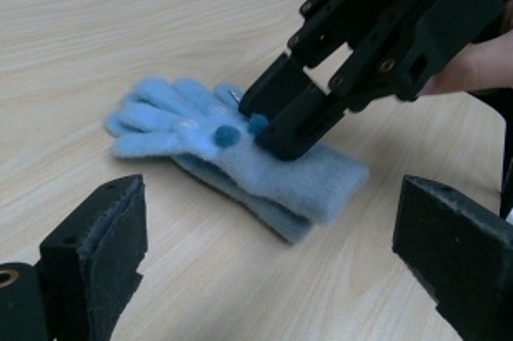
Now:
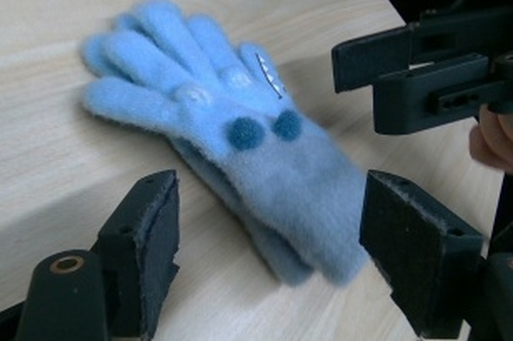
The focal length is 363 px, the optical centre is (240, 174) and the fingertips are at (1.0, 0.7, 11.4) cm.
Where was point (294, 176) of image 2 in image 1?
[271, 157]
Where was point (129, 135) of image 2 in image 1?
[151, 168]
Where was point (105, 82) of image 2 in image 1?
[125, 136]
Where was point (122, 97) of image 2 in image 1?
[138, 141]
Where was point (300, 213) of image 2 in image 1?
[281, 179]
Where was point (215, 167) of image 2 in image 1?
[211, 165]
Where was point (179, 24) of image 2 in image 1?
[166, 88]
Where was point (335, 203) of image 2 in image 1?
[307, 168]
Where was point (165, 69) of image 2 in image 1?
[163, 117]
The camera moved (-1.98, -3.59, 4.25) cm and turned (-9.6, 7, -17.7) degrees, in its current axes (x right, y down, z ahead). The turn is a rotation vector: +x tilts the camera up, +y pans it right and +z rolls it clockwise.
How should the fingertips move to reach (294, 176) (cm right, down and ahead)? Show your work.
In image 1: (271, 157)
Lens distortion: small
Without the rotation = (271, 157) rotated by (9.6, -7, 17.7) degrees = (241, 100)
Disparity in y = 100 - 176 = -76 px
Pixels from centre = 100 - 174 = -74 px
Depth = (focal length * move down - pixels from centre * move ahead) / disparity = (363 * (-3.59) - (-74) * 4.25) / (-76) = (-1303.17 - (-314.5)) / (-76) = -988.67 / (-76) = 13.0 cm
Right of the camera = (x - centre x) * depth / focal length = (294 - 240) * 13.0 / 363 = 1.9 cm
Down from the camera = (y - centre y) * depth / focal length = (176 - 174) * 13.0 / 363 = 0.1 cm
Offset = (right, down, depth) - fingertips = (1.9, 0.1, 13.0) - (1.0, 0.7, 11.4) = (0.9, -0.6, 1.6) cm
Between the fingers? no
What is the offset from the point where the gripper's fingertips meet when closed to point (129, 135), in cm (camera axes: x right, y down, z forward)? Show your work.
In image 1: (151, 168)
Lens distortion: small
Without the rotation = (151, 168) rotated by (9.6, -7, 17.7) degrees = (116, 70)
Disparity in y = 70 - 135 = -65 px
Pixels from centre = 70 - 174 = -104 px
Depth = (focal length * move down - pixels from centre * move ahead) / disparity = (363 * (-3.59) - (-104) * 4.25) / (-65) = (-1303.17 - (-442)) / (-65) = -861.17 / (-65) = 13.2 cm
Right of the camera = (x - centre x) * depth / focal length = (129 - 240) * 13.2 / 363 = -4.0 cm
Down from the camera = (y - centre y) * depth / focal length = (135 - 174) * 13.2 / 363 = -1.4 cm
Offset = (right, down, depth) - fingertips = (-4.0, -1.4, 13.2) - (1.0, 0.7, 11.4) = (-5.0, -2.1, 1.8) cm
Between the fingers? no
